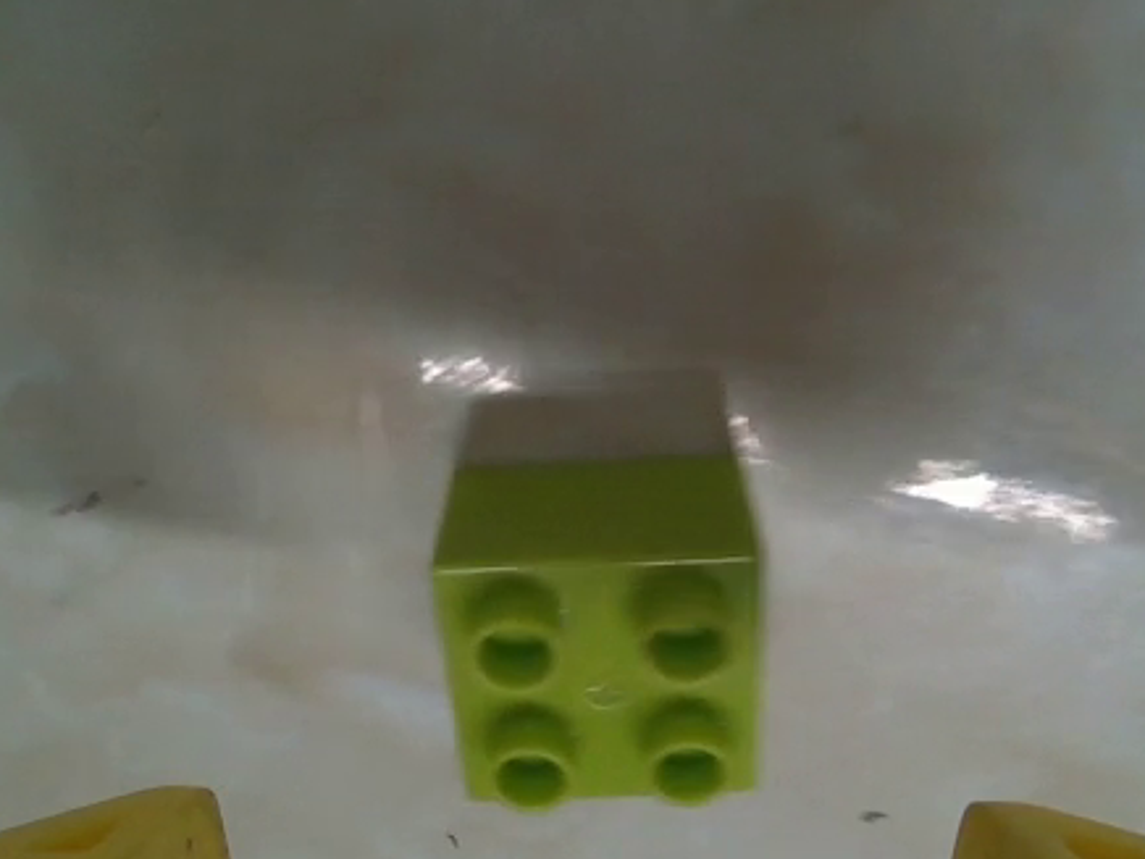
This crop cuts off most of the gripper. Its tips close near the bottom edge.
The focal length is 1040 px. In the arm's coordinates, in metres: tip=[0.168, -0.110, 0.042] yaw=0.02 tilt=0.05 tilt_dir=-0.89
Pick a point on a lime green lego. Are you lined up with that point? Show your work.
Lime green lego: pixel (597, 579)
Going straight down, the gripper lands at: (588, 735)
Offset right in the picture ≈ 0.000 m
Offset up in the picture ≈ 0.020 m
Picture right, in the arm's axes = (cos(yaw), sin(yaw)) = (cos(0.02), sin(0.02)) = (1.000, 0.020)
Picture up, in the arm's axes = (-sin(yaw), cos(yaw)) = (-0.020, 1.000)
Move = offset right * picture right + offset up * picture up = 0.000 * (1.000, 0.020) + 0.020 * (-0.020, 1.000) = (0.000, 0.020) m
New position = tip + move = (0.168, -0.110) + (0.000, 0.020) = (0.168, -0.090) m
Length of the move = sqrt(0.000^2 + 0.020^2) = 0.02000 m
Lined up (within 0.02 m)? 0.02000 >= 0.02, so no
